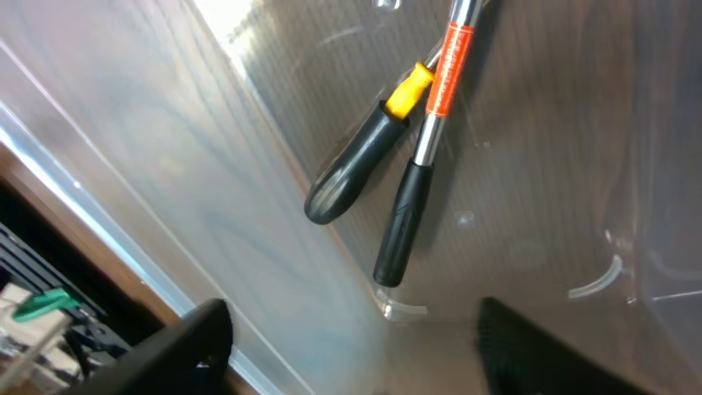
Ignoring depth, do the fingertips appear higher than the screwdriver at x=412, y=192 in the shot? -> no
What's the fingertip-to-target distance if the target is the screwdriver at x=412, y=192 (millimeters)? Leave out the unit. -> 94
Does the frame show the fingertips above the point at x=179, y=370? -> yes
